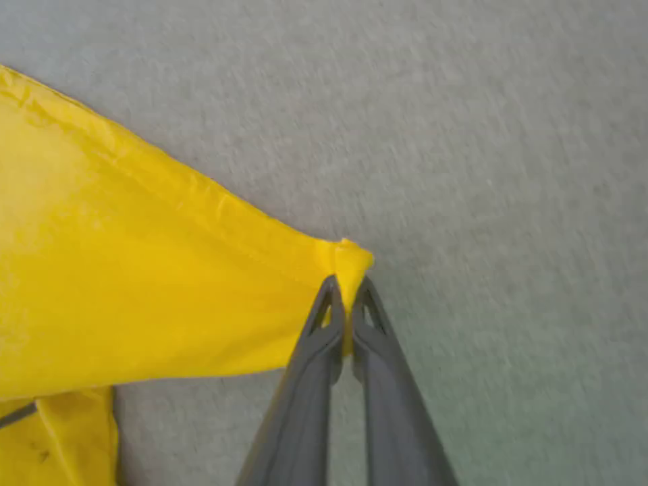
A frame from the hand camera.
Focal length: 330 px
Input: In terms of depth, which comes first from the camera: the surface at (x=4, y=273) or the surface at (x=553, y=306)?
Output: That would be the surface at (x=553, y=306).
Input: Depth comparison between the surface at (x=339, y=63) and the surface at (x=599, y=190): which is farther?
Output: the surface at (x=339, y=63)
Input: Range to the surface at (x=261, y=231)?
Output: That's 124 mm.
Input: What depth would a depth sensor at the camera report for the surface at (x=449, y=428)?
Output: 107 mm.
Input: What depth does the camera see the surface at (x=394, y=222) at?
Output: About 120 mm.
